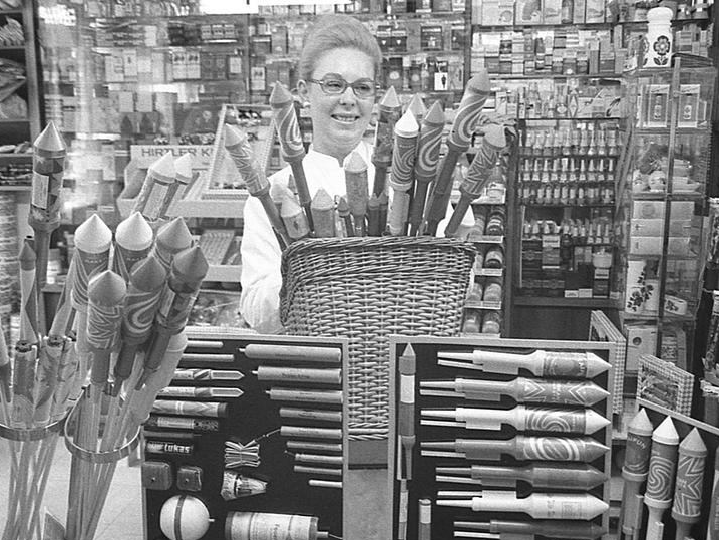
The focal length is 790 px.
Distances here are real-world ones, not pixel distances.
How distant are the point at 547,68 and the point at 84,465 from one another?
425 cm

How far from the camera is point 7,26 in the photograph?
4.74 m

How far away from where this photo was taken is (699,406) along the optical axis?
3.88 meters

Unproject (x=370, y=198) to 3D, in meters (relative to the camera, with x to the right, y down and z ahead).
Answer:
(0.02, -0.13, 1.39)

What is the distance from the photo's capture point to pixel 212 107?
4906 millimetres

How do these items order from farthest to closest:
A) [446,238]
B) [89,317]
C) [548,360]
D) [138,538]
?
[138,538] > [446,238] > [548,360] > [89,317]

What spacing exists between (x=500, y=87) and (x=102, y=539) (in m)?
3.38

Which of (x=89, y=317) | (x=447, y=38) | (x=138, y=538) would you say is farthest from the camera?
(x=447, y=38)

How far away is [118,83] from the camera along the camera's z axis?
4.99 metres

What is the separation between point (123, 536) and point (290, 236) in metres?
2.07

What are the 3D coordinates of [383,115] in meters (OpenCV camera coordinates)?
(0.05, -0.30, 1.54)

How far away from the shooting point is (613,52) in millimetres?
4666

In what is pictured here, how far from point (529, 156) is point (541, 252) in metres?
0.60

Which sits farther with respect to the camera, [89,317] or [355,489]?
[355,489]

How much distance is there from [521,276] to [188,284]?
4.24 m

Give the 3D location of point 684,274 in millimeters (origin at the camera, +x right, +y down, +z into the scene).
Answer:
(1637, 21, 3981)

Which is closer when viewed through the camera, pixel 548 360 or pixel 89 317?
pixel 89 317

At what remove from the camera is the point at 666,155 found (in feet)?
12.9

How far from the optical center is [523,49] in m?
4.75

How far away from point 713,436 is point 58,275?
463cm

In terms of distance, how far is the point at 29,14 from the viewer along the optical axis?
467cm

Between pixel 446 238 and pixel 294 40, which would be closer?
pixel 446 238

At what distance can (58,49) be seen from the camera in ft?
16.0
